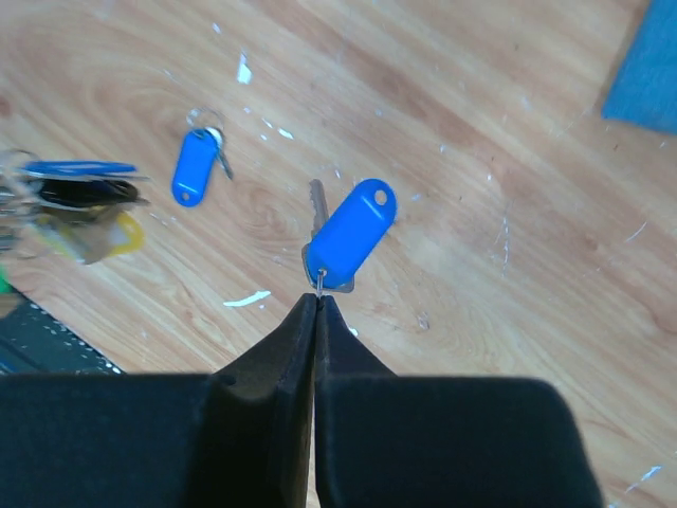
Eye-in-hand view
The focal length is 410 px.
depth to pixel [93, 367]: 31 centimetres
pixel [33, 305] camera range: 30 centimetres
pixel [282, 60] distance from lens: 23 centimetres
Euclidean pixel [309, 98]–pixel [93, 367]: 25 centimetres
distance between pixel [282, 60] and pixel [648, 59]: 18 centimetres
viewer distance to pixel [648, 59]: 18 centimetres
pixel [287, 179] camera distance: 24 centimetres
